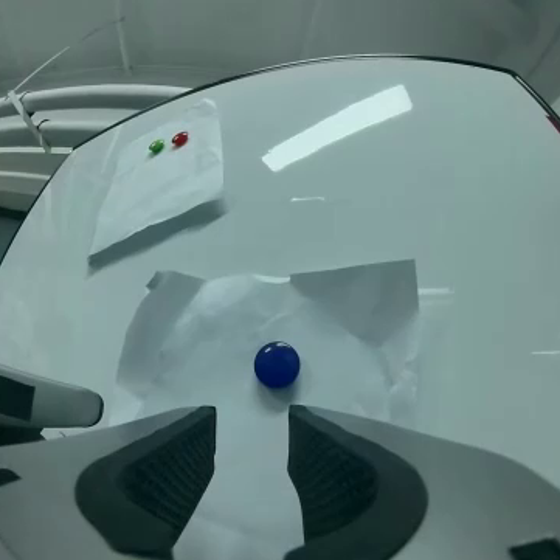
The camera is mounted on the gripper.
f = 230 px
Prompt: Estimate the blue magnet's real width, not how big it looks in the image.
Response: 0.029m

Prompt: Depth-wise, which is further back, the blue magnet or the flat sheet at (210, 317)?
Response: The flat sheet

